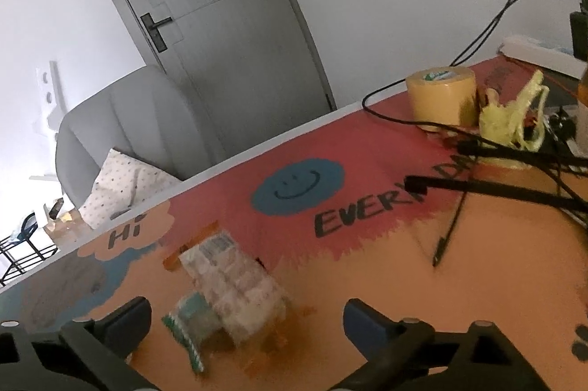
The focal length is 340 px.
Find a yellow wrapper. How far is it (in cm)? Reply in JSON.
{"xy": [512, 114], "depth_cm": 20.0}
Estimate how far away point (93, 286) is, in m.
0.339
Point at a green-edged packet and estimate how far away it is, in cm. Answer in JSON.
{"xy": [191, 323], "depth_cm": 21.6}
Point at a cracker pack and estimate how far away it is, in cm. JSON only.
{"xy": [235, 284], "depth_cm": 18.9}
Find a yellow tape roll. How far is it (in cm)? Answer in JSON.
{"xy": [441, 94], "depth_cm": 26.6}
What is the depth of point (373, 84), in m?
1.267
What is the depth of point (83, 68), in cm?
152.6
